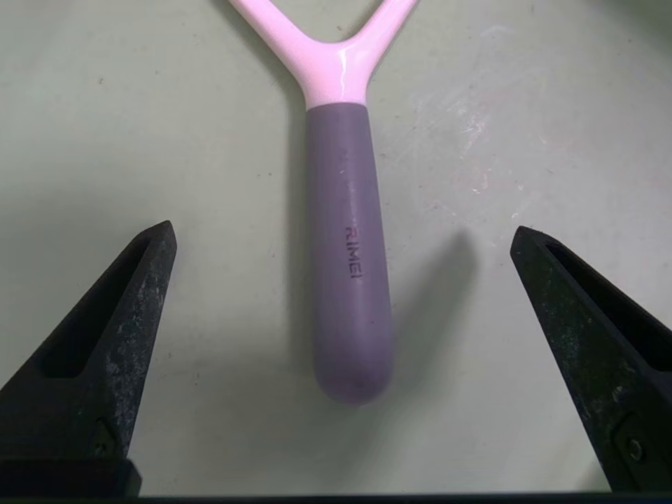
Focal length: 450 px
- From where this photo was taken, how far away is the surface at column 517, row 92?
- Roughly 14.4 cm.
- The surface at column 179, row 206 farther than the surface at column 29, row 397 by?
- Close to 7.2 cm.
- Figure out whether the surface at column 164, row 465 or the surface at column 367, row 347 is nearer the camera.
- The surface at column 367, row 347 is nearer the lens.
